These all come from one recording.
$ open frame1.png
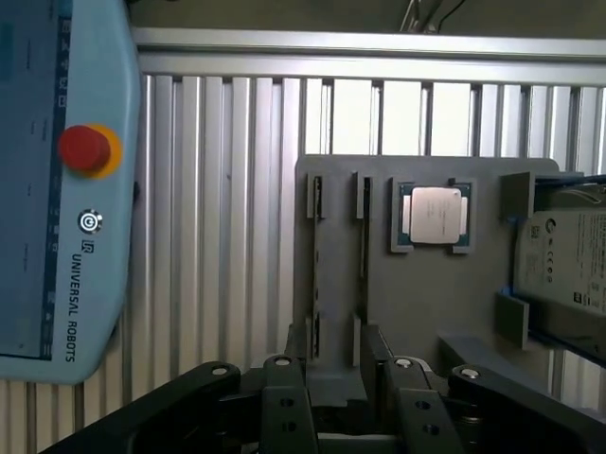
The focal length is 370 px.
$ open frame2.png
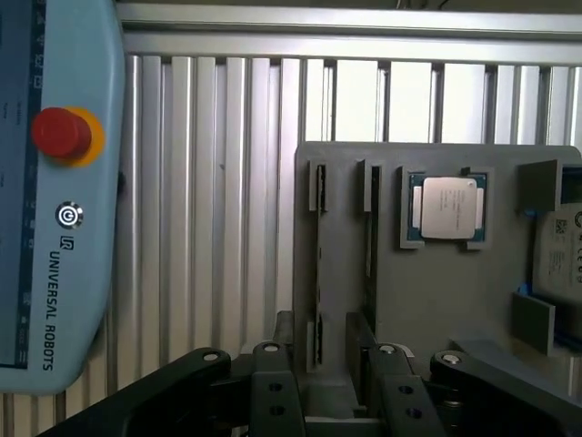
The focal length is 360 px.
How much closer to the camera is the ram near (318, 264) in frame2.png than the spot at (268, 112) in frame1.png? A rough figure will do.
5 cm
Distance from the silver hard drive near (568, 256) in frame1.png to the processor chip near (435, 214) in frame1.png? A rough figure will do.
about 9 cm
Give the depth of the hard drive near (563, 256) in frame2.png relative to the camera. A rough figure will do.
about 23 cm
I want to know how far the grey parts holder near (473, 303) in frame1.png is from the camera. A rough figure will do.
about 30 cm
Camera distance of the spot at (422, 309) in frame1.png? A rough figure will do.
about 30 cm
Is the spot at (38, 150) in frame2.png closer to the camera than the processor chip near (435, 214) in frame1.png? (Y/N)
Y
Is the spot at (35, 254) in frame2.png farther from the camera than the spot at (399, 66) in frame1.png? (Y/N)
N
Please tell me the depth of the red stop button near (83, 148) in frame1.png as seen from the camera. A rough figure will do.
about 24 cm
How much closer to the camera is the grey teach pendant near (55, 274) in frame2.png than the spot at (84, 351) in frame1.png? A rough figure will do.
4 cm
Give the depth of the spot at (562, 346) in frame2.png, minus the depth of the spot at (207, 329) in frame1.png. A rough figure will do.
-8 cm
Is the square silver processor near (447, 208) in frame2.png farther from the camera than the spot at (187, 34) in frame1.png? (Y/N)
N
